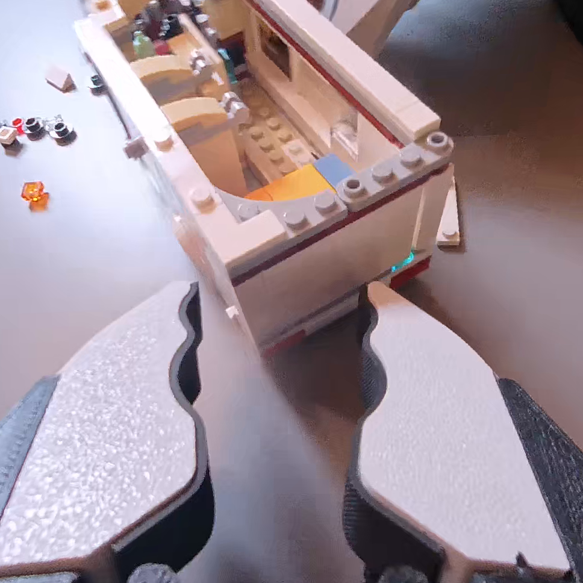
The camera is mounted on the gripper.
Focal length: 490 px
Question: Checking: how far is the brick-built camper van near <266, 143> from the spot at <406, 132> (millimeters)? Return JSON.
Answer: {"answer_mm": 60}

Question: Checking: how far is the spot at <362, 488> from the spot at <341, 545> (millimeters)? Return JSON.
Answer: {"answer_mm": 79}

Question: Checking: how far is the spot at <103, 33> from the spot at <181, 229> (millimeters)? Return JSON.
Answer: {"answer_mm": 64}

